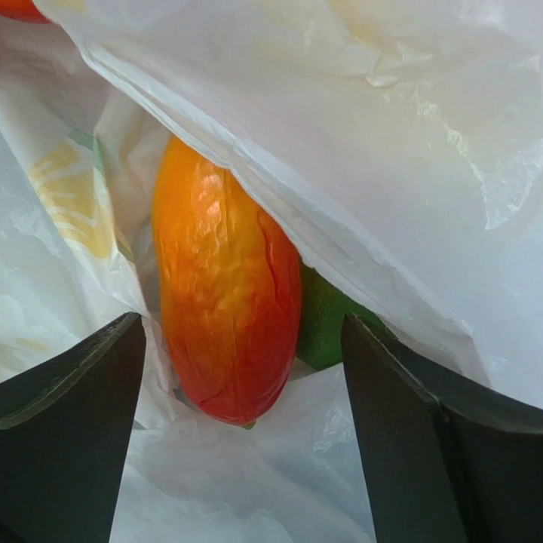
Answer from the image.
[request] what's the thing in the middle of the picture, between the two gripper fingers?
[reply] it's a wrinkly orange and red fruit that looks like a ripe mango.
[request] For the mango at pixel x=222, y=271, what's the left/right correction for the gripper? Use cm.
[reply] Roughly 0.6 centimeters left for the mango at pixel x=222, y=271.
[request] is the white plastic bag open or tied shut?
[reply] it's open
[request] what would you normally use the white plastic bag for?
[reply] it's normally used for carrying groceries or other shopping.
